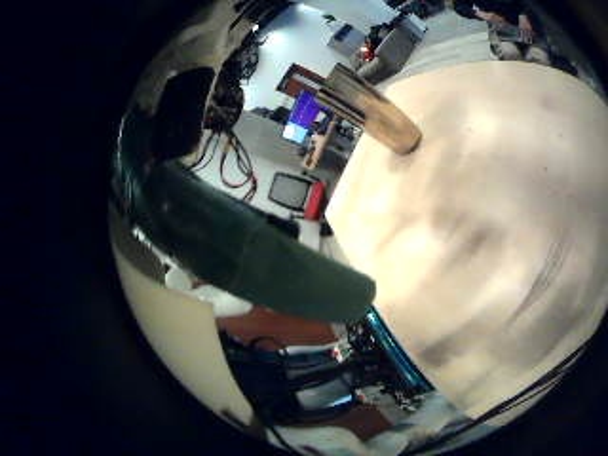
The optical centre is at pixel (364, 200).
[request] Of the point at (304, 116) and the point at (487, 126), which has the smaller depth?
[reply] point at (487, 126)
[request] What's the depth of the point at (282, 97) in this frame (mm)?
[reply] 2690
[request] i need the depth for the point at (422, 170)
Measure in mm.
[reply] 335
